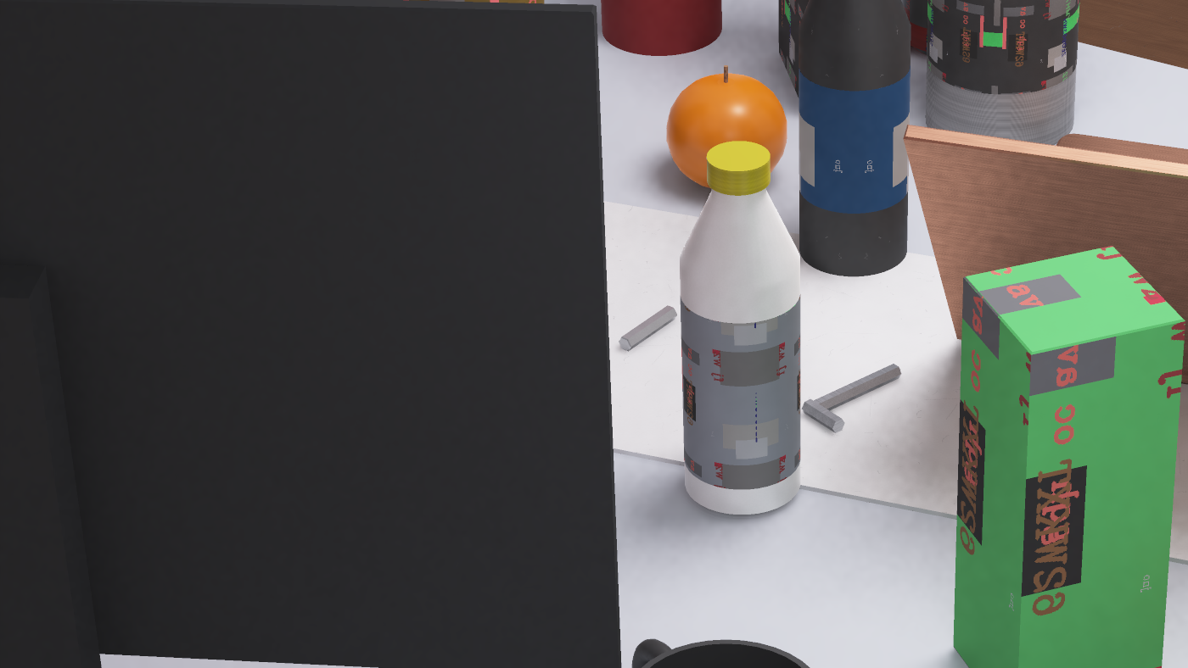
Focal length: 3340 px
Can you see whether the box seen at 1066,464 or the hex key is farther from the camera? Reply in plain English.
The hex key.
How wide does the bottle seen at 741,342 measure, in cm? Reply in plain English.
My estimate is 6cm.
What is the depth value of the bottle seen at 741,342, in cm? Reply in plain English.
The depth is 159cm.
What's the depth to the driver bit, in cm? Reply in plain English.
Estimated at 178cm.
